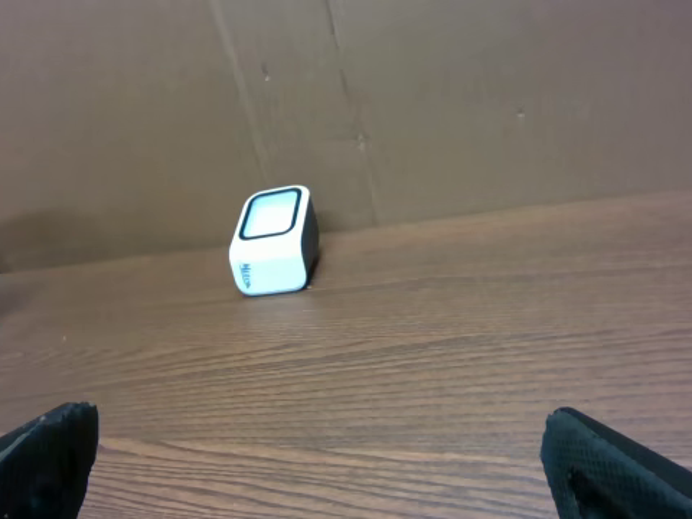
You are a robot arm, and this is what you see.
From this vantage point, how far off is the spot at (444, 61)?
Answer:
approximately 53.3 centimeters
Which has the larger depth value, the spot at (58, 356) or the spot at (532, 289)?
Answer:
the spot at (58, 356)
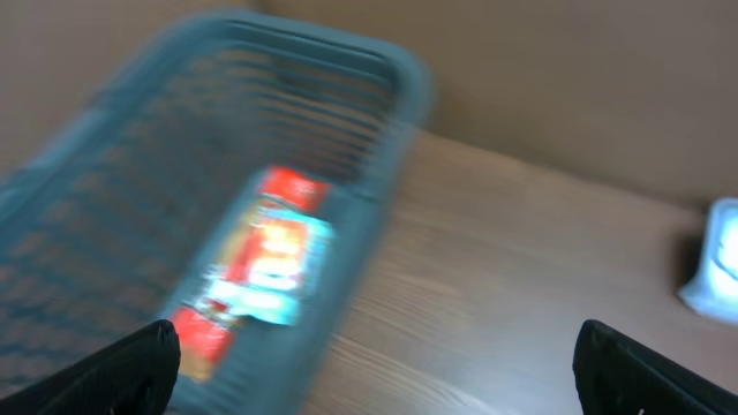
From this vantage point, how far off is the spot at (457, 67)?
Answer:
approximately 55.3 centimeters
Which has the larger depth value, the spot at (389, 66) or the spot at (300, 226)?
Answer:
the spot at (300, 226)
